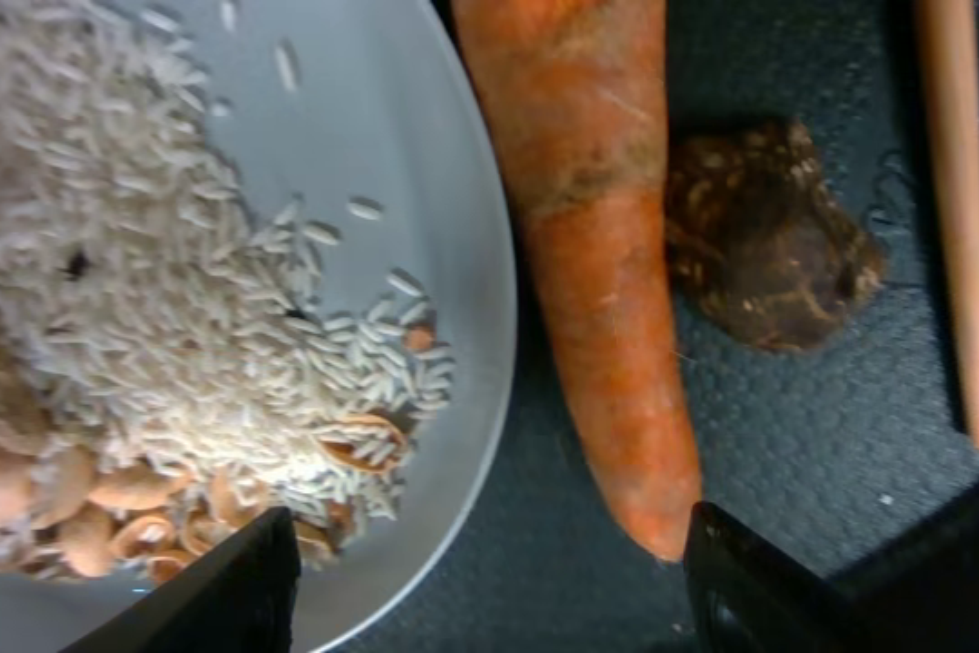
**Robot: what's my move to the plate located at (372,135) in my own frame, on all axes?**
Getting the fingertips onto the plate requires moving 2.3 cm left, 5.6 cm up and 4.6 cm forward.

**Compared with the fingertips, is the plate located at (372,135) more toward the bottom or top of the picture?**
The plate located at (372,135) is closer to the top edge than the fingertips.

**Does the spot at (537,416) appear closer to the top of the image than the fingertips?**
Yes.

